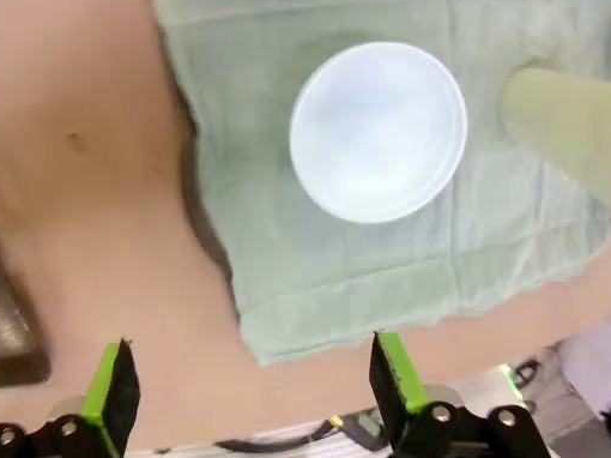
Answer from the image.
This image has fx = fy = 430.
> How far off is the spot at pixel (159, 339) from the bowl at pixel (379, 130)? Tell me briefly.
I'd say 0.261 metres.
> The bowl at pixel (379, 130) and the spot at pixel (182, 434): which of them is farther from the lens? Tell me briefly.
the spot at pixel (182, 434)
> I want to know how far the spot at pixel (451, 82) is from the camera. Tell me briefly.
0.247 metres or so.
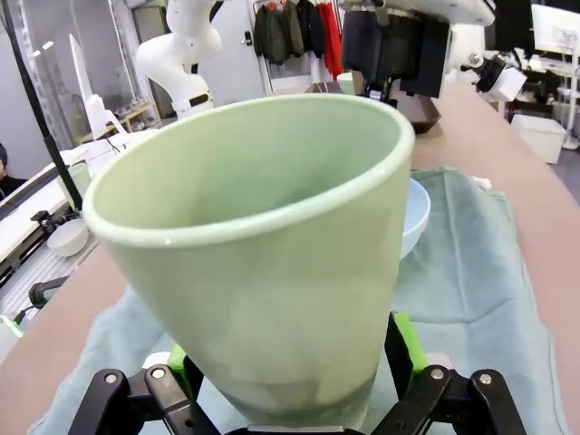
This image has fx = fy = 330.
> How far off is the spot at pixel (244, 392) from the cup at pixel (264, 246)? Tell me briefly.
I'd say 0.055 metres.
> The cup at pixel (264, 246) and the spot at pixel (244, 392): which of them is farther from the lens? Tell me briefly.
the spot at pixel (244, 392)
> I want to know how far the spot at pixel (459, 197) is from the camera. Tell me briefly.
0.299 metres or so.
